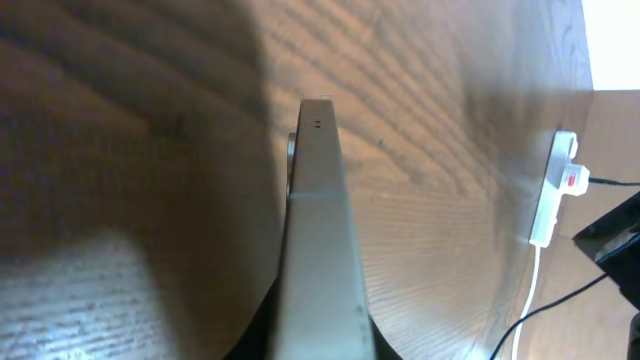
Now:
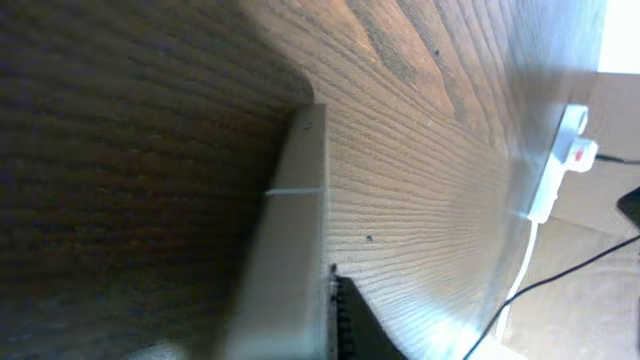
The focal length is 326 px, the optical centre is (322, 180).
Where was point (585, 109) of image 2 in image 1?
[573, 135]
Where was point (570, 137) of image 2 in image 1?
[561, 163]
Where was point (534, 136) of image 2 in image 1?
[518, 169]
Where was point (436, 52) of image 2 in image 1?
[380, 142]
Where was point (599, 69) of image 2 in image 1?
[594, 87]
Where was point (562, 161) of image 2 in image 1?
[556, 186]
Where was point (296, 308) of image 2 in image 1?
moved
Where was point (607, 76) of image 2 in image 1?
[605, 93]
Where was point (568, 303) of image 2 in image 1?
[590, 325]
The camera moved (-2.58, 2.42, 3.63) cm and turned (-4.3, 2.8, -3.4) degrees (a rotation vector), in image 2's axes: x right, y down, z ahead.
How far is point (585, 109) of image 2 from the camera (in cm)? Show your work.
Match in image 1: (573, 135)
Lens distortion: small
Without the rotation = (573, 135) rotated by (4.3, -2.8, 3.4) degrees = (554, 126)
Shift in x = 554 − 585 = -31 px
Pixels from centre = 554 − 322 = 232 px
Depth = (focal length × move right − pixels from centre × move ahead) ÷ shift = (326 × (-2.58) − 232 × 3.63) ÷ (-31) = (-841.08 − 842.16) ÷ (-31) = -1683.24 ÷ (-31) = 54.3 cm
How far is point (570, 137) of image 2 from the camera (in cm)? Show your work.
Match in image 1: (561, 163)
Lens distortion: small
Without the rotation = (561, 163) rotated by (4.3, -2.8, 3.4) degrees = (540, 153)
Shift in x = 540 − 570 = -30 px
Pixels from centre = 540 − 322 = 218 px
Depth = (focal length × move right − pixels from centre × move ahead) ÷ shift = (326 × (-2.58) − 218 × 3.63) ÷ (-30) = (-841.08 − 791.34) ÷ (-30) = -1632.42 ÷ (-30) = 54.4 cm
